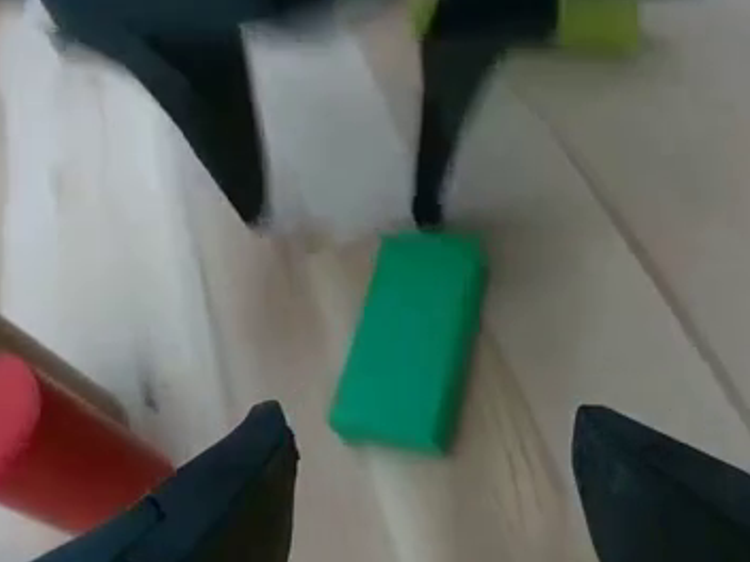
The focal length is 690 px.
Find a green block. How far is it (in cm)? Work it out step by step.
Location: (399, 390)
Endpoints: (359, 325), (468, 356)
Apparent span = √((468 − 359)² + (356 − 325)²) = 113 px
Real span ≈ 3.0 cm
Depth = focal length × real span / apparent span = 690 × 3.0 / 113 = 18.3 cm
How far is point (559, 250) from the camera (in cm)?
19.9
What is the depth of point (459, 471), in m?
0.175
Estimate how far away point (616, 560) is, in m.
0.092
